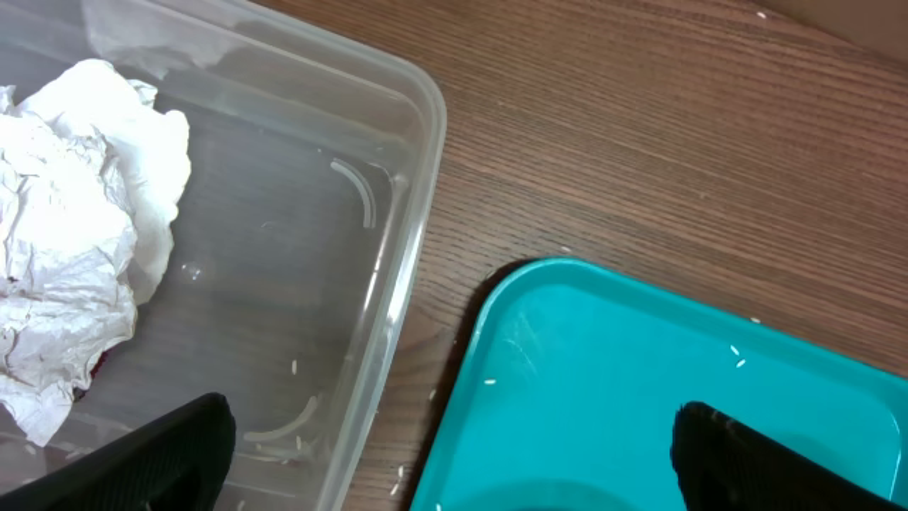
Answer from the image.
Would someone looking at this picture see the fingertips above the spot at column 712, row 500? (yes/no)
yes
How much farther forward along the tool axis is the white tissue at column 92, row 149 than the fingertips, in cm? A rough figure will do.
roughly 11 centimeters
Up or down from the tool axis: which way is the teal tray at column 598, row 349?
down
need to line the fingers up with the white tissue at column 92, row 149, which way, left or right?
left
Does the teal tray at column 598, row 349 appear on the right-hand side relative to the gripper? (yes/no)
yes
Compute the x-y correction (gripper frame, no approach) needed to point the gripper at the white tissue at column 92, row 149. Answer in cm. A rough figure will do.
15 centimeters left; 3 centimeters up
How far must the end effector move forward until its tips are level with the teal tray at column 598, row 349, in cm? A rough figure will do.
roughly 14 centimeters
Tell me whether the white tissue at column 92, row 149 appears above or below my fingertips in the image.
above
